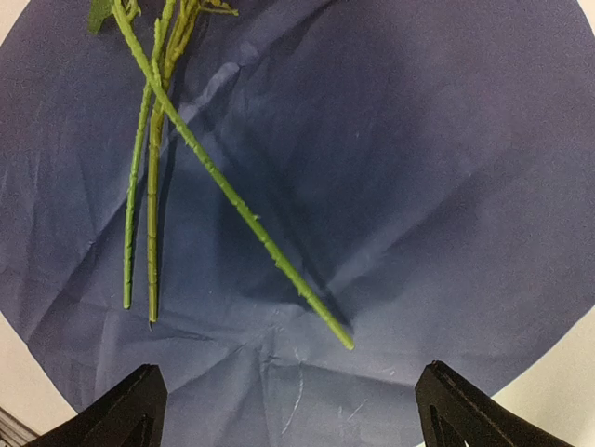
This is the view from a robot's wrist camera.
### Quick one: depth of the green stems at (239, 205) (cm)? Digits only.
18.1

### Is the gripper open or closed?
The gripper is open, with a wide gap between its two dark fingers.

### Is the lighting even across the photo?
No, some areas are brighter while others are in soft shadow.

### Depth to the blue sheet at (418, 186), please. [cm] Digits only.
16.3

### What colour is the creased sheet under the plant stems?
The creased sheet is dark blue.

